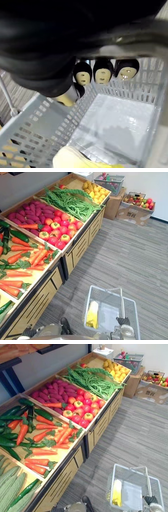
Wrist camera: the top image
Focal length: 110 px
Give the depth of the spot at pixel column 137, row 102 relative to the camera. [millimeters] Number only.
319
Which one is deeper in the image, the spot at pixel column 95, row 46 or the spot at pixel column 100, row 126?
spot at pixel column 100, row 126
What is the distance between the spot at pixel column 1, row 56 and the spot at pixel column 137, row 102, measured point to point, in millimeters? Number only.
341
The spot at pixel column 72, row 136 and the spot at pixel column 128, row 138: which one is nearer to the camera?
spot at pixel column 128, row 138
